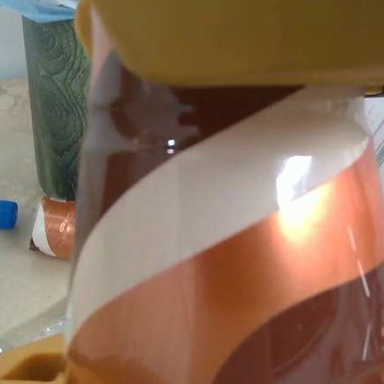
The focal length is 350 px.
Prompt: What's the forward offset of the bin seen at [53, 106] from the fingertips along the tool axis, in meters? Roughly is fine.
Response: 0.26 m

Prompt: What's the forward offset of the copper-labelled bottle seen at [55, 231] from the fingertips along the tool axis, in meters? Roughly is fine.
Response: 0.21 m

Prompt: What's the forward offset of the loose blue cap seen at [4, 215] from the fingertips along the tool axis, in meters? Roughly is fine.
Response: 0.24 m

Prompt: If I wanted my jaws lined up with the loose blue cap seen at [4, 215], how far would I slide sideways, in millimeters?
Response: Left: 240 mm

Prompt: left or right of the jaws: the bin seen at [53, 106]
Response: Left

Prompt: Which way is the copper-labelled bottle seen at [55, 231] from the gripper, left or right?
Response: Left

